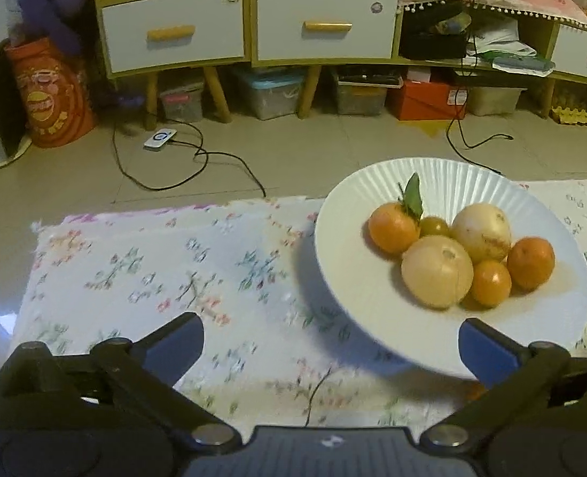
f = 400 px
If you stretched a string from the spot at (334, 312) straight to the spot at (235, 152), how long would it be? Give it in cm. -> ~80cm
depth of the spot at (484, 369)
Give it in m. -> ~0.11m
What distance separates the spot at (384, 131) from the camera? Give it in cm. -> ~108cm
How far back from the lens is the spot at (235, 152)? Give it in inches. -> ~39in
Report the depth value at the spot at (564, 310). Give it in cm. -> ~23cm
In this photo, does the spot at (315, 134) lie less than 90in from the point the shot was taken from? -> Yep
